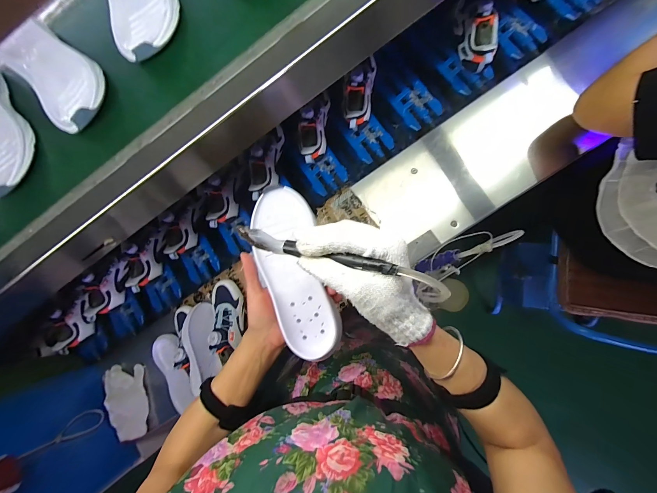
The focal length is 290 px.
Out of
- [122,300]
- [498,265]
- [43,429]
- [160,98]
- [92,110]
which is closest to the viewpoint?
[92,110]

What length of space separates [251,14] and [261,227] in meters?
0.274

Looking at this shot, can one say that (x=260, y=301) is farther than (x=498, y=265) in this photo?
No

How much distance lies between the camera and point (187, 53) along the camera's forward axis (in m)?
0.385

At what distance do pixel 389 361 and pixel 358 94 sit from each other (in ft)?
1.863

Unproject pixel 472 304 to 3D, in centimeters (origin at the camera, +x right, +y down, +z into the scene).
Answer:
(61.7, 24.7, 123.3)

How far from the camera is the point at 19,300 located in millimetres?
437

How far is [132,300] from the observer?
819 mm

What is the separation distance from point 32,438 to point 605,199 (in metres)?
1.301

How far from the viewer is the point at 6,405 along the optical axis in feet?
2.044

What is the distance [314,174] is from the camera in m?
0.742

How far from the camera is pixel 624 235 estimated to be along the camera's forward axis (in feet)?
1.896

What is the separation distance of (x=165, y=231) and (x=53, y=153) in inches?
14.49

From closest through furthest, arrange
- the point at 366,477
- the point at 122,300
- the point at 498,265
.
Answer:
the point at 366,477, the point at 122,300, the point at 498,265

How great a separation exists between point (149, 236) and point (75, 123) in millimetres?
455

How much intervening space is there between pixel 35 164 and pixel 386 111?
2.729 feet

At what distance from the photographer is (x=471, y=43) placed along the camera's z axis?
2.085 ft

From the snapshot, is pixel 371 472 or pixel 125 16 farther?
pixel 125 16

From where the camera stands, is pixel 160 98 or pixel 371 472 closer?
pixel 371 472

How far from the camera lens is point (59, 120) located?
36.3 cm

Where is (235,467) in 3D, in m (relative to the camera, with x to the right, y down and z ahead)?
(-0.081, 0.193, 0.251)

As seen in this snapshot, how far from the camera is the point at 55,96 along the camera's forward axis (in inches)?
14.88

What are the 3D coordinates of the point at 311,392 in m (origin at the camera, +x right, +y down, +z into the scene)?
(-0.025, 0.220, 0.434)
